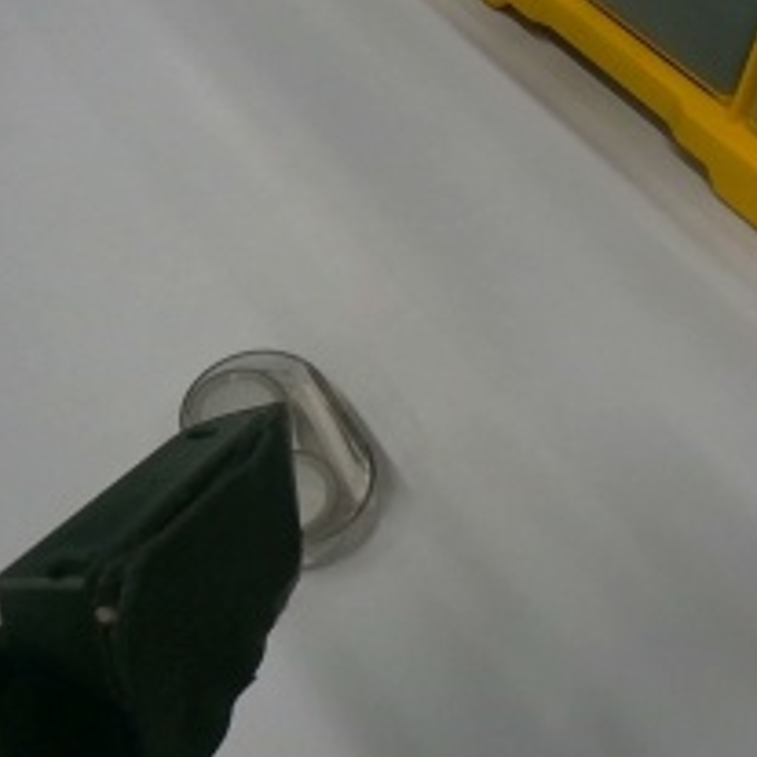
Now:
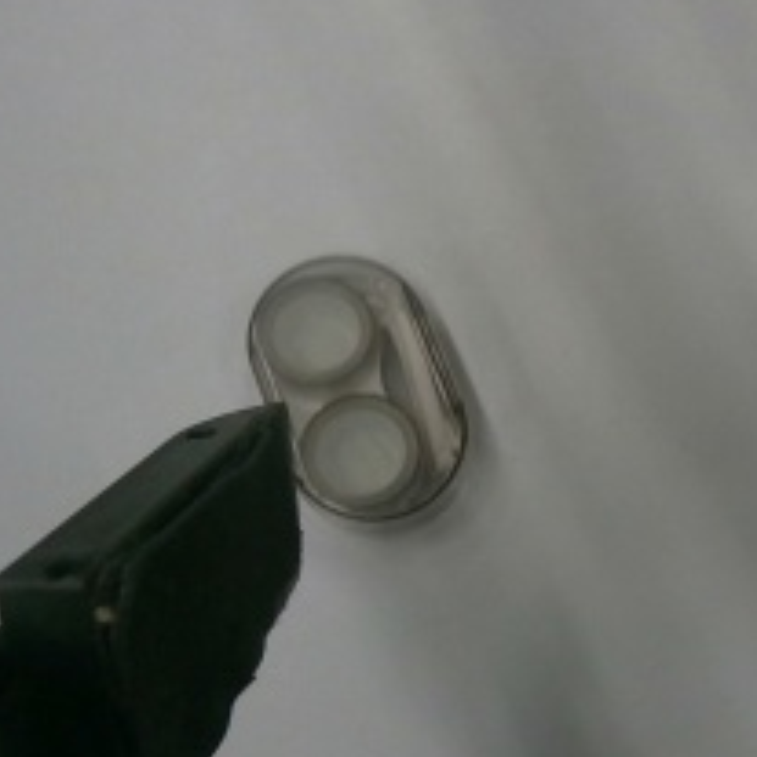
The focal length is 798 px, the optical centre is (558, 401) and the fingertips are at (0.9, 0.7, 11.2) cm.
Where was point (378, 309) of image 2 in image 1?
[289, 387]
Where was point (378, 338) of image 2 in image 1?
[291, 409]
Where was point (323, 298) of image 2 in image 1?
[243, 383]
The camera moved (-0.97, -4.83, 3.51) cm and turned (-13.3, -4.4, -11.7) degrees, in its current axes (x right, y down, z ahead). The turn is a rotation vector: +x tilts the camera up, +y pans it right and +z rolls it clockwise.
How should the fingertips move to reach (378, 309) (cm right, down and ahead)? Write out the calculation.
Match in image 1: (289, 387)
Lens distortion: small
Without the rotation = (289, 387) rotated by (13.3, 4.4, 11.7) degrees = (374, 151)
Disparity in y = 151 - 309 = -158 px
Pixels from centre = 151 - 401 = -250 px
Depth = (focal length * move down - pixels from centre * move ahead) / disparity = (798 * (-4.83) - (-250) * 3.51) / (-158) = (-3854.34 - (-877.5)) / (-158) = -2976.84 / (-158) = 18.8 cm
Right of the camera = (x - centre x) * depth / focal length = (378 - 558) * 18.8 / 798 = -4.2 cm
Down from the camera = (y - centre y) * depth / focal length = (309 - 401) * 18.8 / 798 = -2.2 cm
Offset = (right, down, depth) - fingertips = (-4.2, -2.2, 18.8) - (0.9, 0.7, 11.2) = (-5.1, -2.9, 7.6) cm
Between the fingers? no
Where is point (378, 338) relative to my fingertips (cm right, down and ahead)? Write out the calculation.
Match in image 1: (291, 409)
Lens distortion: small
Without the rotation = (291, 409) rotated by (13.3, 4.4, 11.7) degrees = (373, 175)
Disparity in y = 175 - 338 = -163 px
Pixels from centre = 175 - 401 = -226 px
Depth = (focal length * move down - pixels from centre * move ahead) / disparity = (798 * (-4.83) - (-226) * 3.51) / (-163) = (-3854.34 - (-793.26)) / (-163) = -3061.08 / (-163) = 18.8 cm
Right of the camera = (x - centre x) * depth / focal length = (378 - 558) * 18.8 / 798 = -4.2 cm
Down from the camera = (y - centre y) * depth / focal length = (338 - 401) * 18.8 / 798 = -1.5 cm
Offset = (right, down, depth) - fingertips = (-4.2, -1.5, 18.8) - (0.9, 0.7, 11.2) = (-5.1, -2.2, 7.6) cm
Between the fingers? no
